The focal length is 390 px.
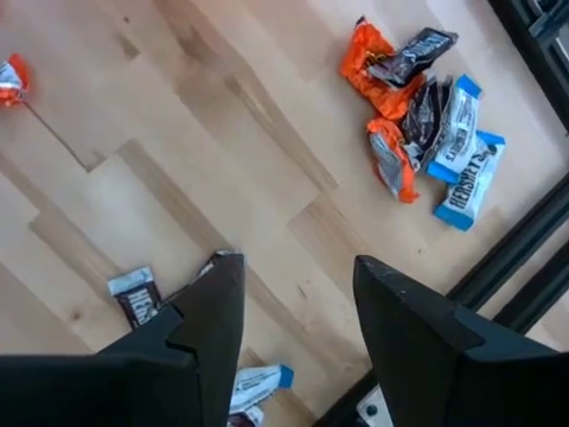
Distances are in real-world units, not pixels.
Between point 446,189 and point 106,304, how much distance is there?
0.301 metres

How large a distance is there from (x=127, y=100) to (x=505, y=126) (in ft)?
1.082

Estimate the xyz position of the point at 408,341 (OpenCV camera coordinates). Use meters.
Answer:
(0.023, 0.024, 0.074)

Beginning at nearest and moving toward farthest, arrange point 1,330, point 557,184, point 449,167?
1. point 1,330
2. point 449,167
3. point 557,184

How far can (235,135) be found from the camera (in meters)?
0.302

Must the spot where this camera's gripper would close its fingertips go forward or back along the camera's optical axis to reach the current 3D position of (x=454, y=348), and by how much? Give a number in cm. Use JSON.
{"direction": "back", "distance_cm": 5.0}

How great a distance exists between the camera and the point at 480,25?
0.346 meters

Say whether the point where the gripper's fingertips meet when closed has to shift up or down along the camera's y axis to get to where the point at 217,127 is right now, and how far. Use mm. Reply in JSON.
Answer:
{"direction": "up", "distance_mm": 85}

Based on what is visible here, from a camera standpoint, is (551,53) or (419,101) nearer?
(419,101)

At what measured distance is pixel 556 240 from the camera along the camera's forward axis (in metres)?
0.378

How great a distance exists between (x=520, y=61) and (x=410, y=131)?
0.143 m

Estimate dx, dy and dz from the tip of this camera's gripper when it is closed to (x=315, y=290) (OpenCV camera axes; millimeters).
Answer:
(19, 46, 218)

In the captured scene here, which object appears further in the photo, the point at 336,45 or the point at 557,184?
the point at 557,184

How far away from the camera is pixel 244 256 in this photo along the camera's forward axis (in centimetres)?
31.0

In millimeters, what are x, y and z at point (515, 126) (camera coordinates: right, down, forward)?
(214, -81, 362)

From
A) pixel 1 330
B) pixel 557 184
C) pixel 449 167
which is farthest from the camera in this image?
pixel 557 184

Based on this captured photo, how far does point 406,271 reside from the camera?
0.346m

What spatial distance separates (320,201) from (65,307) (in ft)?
0.699

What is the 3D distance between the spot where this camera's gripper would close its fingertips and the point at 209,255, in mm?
206

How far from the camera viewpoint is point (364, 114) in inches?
12.85

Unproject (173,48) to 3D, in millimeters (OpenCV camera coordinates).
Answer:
(-84, -125, 286)

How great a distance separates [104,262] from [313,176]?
0.176 m

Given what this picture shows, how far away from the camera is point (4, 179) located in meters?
0.264

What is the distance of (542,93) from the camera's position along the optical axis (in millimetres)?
365

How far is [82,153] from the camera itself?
27.6cm

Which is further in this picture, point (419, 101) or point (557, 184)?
point (557, 184)

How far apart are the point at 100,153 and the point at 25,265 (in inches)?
3.82
